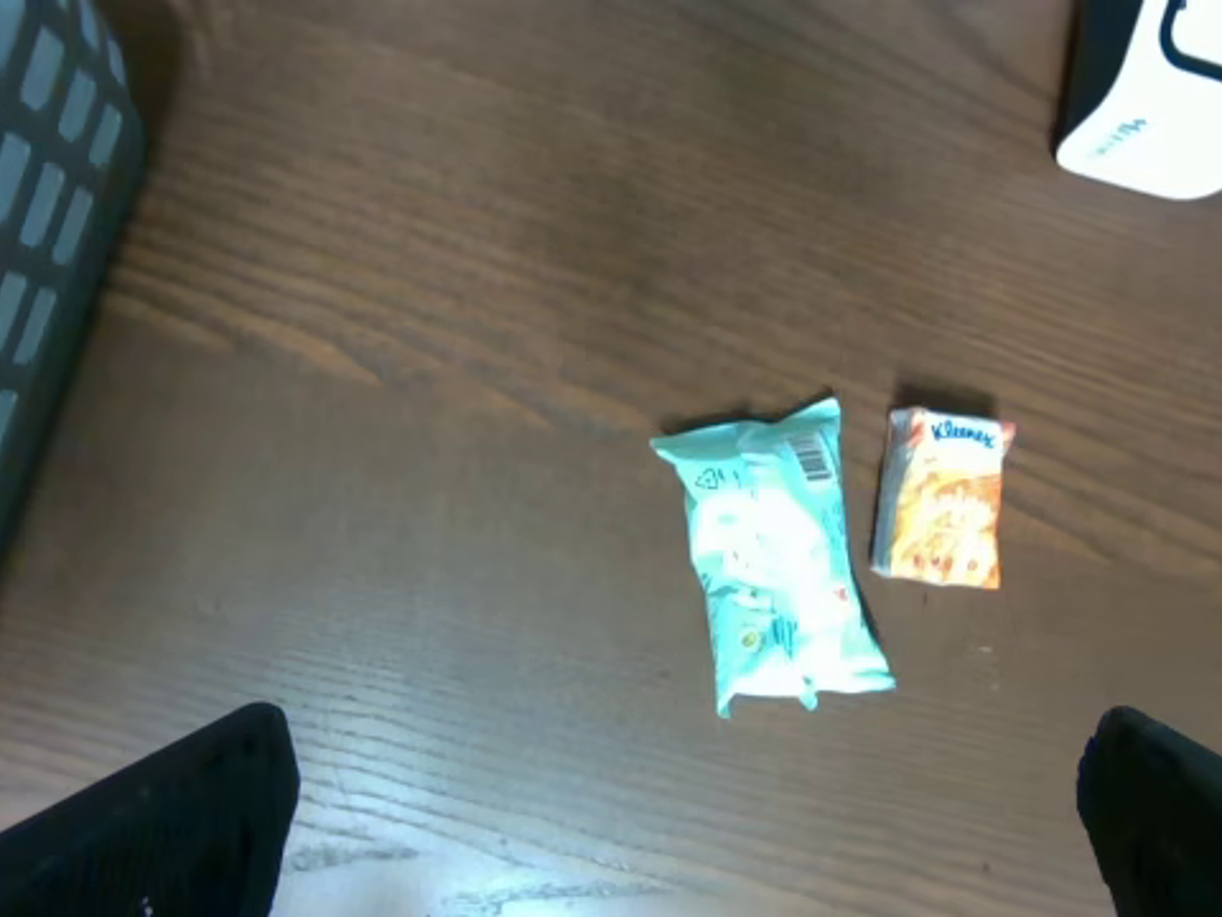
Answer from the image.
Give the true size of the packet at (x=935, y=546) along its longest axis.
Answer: Approx. 7.0 cm.
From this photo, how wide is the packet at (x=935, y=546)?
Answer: Approx. 4.9 cm.
